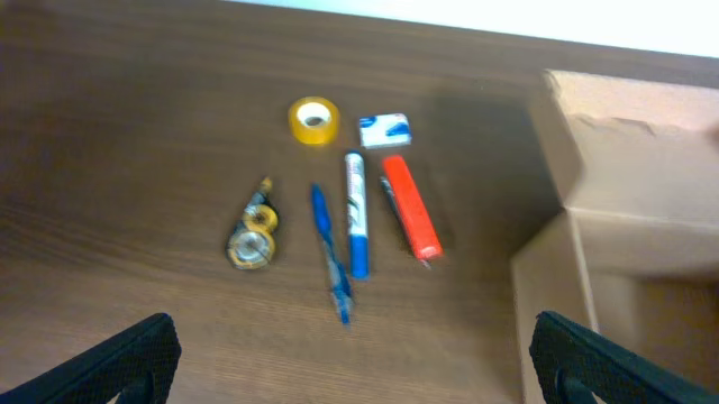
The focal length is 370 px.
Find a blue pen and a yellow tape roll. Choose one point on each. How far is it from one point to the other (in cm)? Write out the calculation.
Blue pen: at (340, 292), depth ≈ 31.9 cm
Yellow tape roll: at (312, 111), depth ≈ 41.1 cm
Offset in the image plane ≈ 18.5 cm
Depth offset = 41.1 - 31.9 = 9.2 cm
Total distance = √(offset in the image plane² + depth offset²) = √(18.5² + 9.2²) = 20.7 cm
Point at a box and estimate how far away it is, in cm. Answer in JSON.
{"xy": [618, 265], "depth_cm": 32.9}
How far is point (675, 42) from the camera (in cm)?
51.4
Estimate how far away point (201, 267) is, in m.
0.34
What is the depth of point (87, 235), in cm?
34.6
